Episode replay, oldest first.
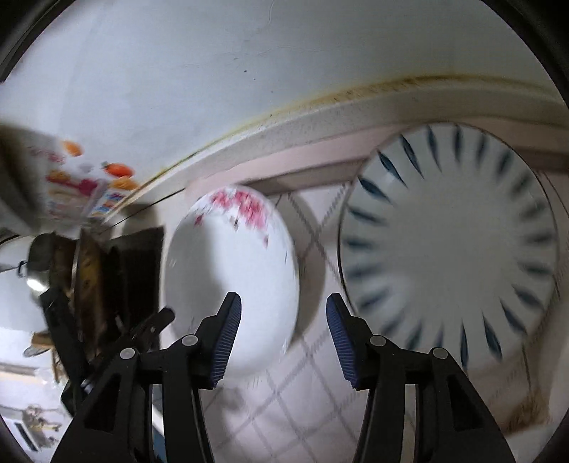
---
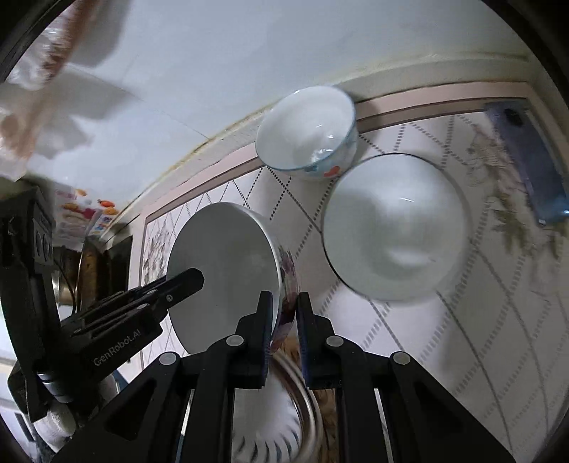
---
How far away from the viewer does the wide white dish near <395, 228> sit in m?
0.19 m
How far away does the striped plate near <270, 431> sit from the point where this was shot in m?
0.18 m
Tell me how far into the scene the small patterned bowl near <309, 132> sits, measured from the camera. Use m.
0.25 m
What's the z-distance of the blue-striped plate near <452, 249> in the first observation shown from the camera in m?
0.13 m
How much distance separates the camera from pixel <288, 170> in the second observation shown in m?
0.19 m
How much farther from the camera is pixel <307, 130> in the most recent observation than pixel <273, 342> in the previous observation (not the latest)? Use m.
0.05 m
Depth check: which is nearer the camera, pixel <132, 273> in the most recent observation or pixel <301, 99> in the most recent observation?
Pixel <301, 99> in the most recent observation
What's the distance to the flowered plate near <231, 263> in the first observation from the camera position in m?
0.25 m
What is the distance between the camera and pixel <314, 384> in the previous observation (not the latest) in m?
0.17 m
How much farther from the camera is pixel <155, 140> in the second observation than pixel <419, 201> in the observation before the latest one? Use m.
0.15 m
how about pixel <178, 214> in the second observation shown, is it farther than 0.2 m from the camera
Yes
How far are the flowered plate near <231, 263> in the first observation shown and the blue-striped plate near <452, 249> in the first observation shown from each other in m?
0.22 m
